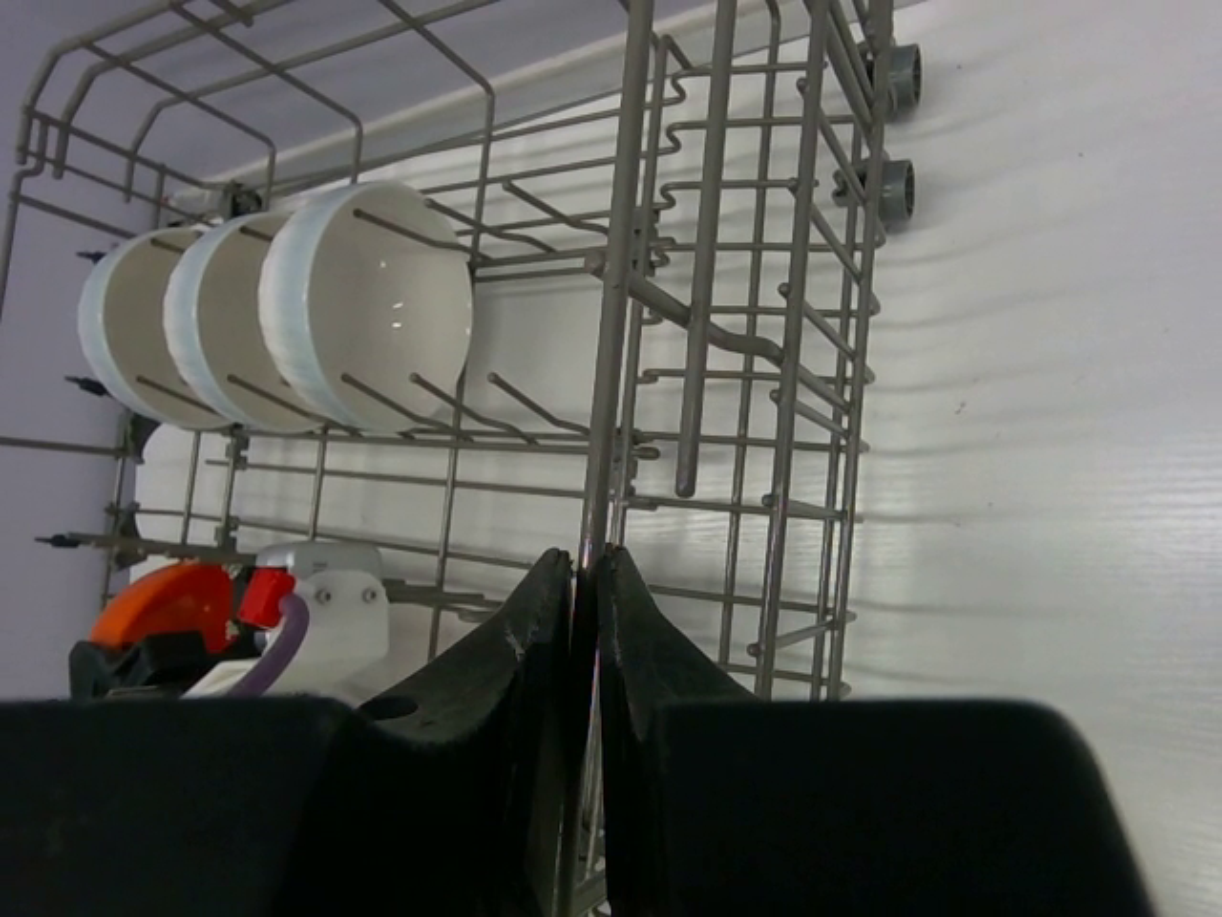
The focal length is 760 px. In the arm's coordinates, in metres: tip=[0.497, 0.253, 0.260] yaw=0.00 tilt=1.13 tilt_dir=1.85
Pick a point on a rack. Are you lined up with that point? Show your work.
Rack: pixel (655, 258)
Going straight down, the gripper lands at: (846, 580)
Offset right in the picture ≈ -0.076 m
Offset up in the picture ≈ 0.157 m
Picture right, in the arm's axes = (cos(yaw), sin(yaw)) = (cos(0.00), sin(0.00)) = (1.000, 0.000)
Picture up, in the arm's axes = (-sin(yaw), cos(yaw)) = (0.000, 1.000)
Move = offset right × picture right + offset up × picture up = -0.076 × (1.000, 0.000) + 0.157 × (0.000, 1.000) = (-0.076, 0.157) m
Target = tip + move = (0.497, 0.253) + (-0.076, 0.157) = (0.421, 0.410) m
Length of the move = √((-0.076)² + 0.157²) = 0.174 m
Lined up (within 0.02 m)? 0.174 ≥ 0.02, so no
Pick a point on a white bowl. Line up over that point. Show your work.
White bowl: pixel (367, 304)
Going straight down, the gripper lands at: (846, 580)
Offset right in the picture ≈ -0.190 m
Offset up in the picture ≈ 0.131 m
Picture right, in the arm's axes = (cos(yaw), sin(yaw)) = (cos(0.00), sin(0.00)) = (1.000, 0.000)
Picture up, in the arm's axes = (-sin(yaw), cos(yaw)) = (0.000, 1.000)
Move = offset right × picture right + offset up × picture up = -0.190 × (1.000, 0.000) + 0.131 × (0.000, 1.000) = (-0.190, 0.131) m
Target = tip + move = (0.497, 0.253) + (-0.190, 0.131) = (0.307, 0.384) m
Length of the move = √((-0.190)² + 0.131²) = 0.231 m
Lined up before moving (within 0.02 m)? 0.231 ≥ 0.02, so no
